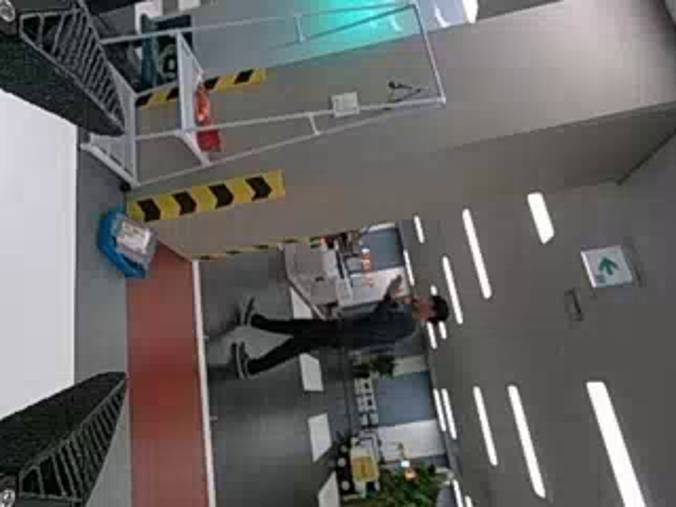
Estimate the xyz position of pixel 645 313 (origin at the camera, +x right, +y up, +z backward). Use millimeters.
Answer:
(1843, -363, -2861)

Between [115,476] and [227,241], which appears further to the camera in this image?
[227,241]

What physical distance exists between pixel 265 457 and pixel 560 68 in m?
3.55

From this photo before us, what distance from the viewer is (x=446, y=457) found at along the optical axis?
14.63m

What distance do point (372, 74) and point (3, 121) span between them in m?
2.09

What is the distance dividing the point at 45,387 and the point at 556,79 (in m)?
2.34

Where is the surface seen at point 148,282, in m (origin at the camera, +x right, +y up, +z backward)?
(-0.994, -0.150, -2.348)

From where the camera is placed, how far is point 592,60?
2148 millimetres

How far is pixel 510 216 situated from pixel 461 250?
8.712 ft

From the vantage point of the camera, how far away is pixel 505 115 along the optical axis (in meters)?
2.13

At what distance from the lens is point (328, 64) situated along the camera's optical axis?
2.34 meters

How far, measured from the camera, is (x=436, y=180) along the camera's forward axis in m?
2.42

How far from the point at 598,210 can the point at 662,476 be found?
173.4 centimetres

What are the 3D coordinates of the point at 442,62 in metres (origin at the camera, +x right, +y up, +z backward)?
(0.498, 0.919, -2.227)

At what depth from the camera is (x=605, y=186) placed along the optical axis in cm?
300.6

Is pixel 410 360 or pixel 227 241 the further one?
pixel 410 360

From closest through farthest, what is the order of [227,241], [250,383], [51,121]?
1. [51,121]
2. [227,241]
3. [250,383]

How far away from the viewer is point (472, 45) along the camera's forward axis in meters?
2.23

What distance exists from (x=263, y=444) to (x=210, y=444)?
1250mm

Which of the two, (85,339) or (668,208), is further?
(668,208)

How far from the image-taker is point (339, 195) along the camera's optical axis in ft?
7.84

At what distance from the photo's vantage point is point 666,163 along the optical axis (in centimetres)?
242.0

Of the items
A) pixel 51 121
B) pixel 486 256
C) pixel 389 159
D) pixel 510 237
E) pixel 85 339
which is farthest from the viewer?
pixel 486 256
